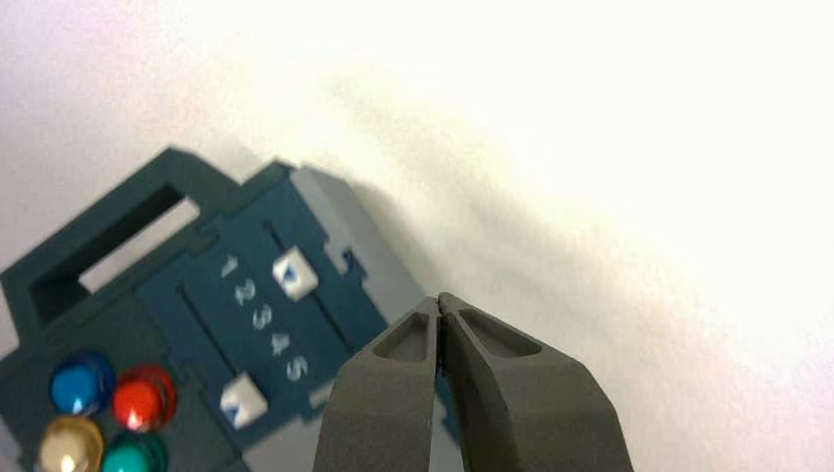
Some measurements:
Quick check: width of the top slider, in metres? Reply in plain English.
The top slider measures 0.017 meters across.
what is distance of the top slider to the camera
(in metres) Reply in plain English.
The estimated depth of the top slider from the camera is 0.197 meters.
